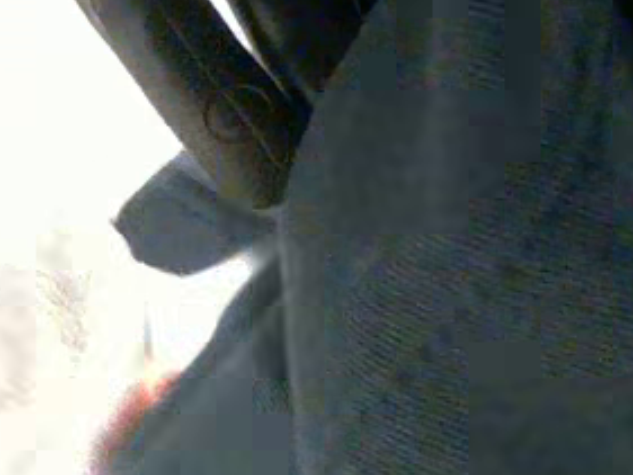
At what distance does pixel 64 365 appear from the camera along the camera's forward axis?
0.968 ft

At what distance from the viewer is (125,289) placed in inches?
12.28

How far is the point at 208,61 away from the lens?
0.416 ft

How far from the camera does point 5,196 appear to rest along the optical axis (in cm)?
36.5

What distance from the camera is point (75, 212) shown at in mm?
354

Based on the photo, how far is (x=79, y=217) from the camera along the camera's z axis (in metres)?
0.351

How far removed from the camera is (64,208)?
35.6 centimetres
